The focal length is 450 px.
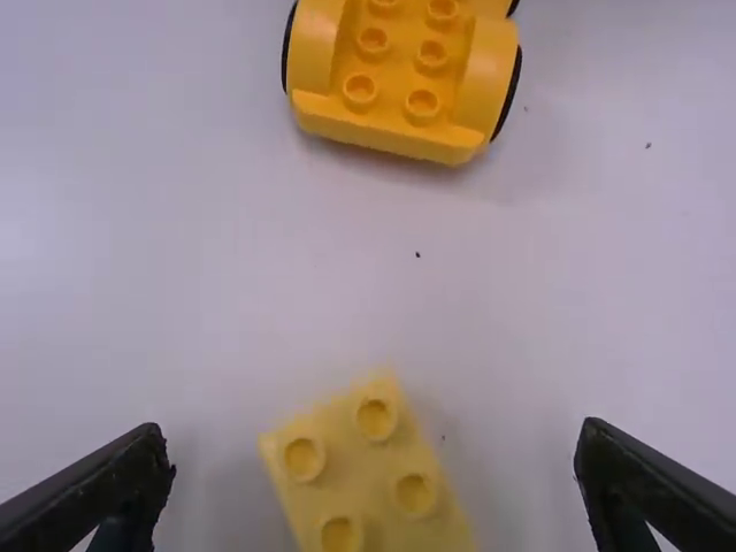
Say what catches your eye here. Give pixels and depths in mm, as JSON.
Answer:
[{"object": "loose block", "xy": [366, 472], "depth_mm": 92}]

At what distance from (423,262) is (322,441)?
5.8 centimetres

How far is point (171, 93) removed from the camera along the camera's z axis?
0.139m

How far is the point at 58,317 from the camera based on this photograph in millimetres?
118

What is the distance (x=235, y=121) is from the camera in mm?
137

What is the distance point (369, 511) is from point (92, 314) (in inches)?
3.43

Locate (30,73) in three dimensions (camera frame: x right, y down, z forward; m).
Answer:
(-0.104, -0.064, 0.138)

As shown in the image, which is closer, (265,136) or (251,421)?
(251,421)

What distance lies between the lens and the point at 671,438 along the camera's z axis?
119mm

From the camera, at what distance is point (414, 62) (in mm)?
119

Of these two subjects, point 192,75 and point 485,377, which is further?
point 192,75

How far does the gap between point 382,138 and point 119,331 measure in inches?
3.39

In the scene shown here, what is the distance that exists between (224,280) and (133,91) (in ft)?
0.225

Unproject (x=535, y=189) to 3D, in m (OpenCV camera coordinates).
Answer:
(0.050, -0.028, 0.137)

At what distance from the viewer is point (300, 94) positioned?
0.117 meters

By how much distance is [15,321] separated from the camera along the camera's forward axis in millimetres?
117

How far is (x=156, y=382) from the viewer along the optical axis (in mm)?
115
